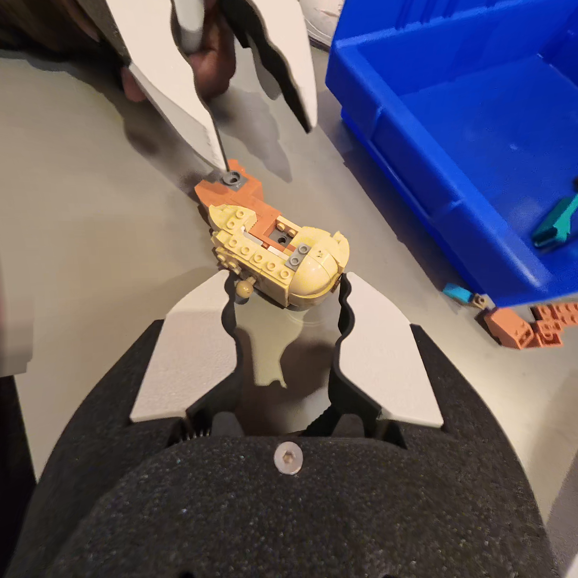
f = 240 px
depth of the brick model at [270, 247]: 0.136 metres.
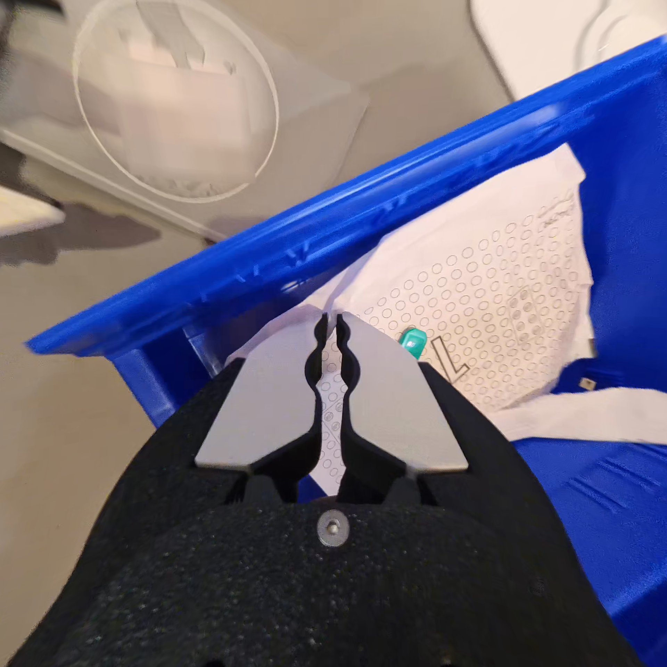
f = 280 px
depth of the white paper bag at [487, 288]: 0.175 metres.
